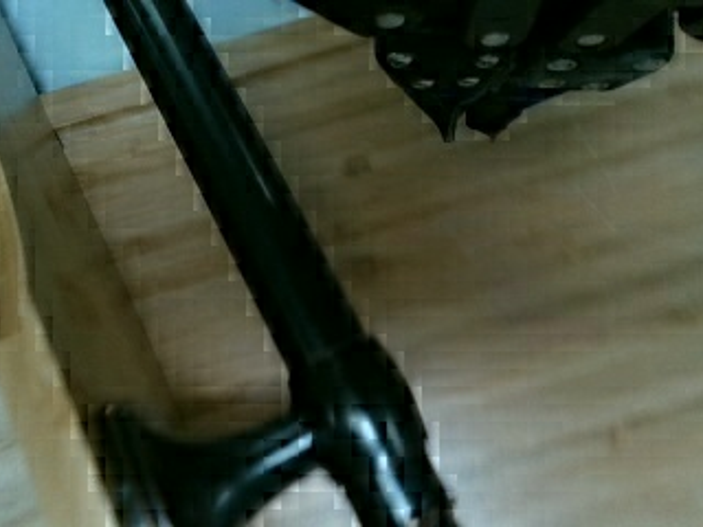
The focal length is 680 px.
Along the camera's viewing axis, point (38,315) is 14.0 cm out.
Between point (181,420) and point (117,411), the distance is 7.8 cm.
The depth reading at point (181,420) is 21.9 cm.
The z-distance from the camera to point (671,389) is 22.3 cm.
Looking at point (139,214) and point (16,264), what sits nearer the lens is point (16,264).
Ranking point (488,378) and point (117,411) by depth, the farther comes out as point (488,378).
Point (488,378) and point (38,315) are 14.1 cm apart.
